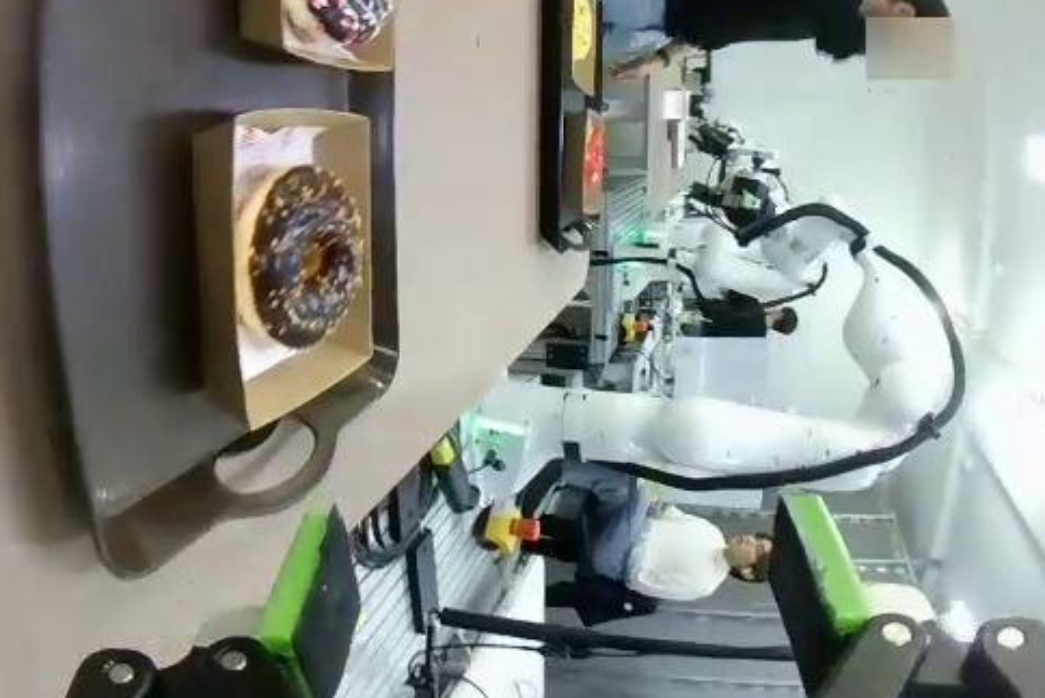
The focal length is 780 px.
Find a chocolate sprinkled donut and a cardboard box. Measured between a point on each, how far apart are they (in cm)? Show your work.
Chocolate sprinkled donut: at (305, 243), depth ≈ 38.5 cm
Cardboard box: at (309, 372), depth ≈ 40.6 cm
Difference in the image plane ≈ 6.9 cm
Depth difference = 40.6 - 38.5 = 2.1 cm
Straight-line distance = √(difference in the image plane² + depth difference²) = √(6.9² + 2.1²) = 7.2 cm
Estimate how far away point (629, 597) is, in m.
3.393
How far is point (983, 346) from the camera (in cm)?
375.8
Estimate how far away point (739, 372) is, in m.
2.972
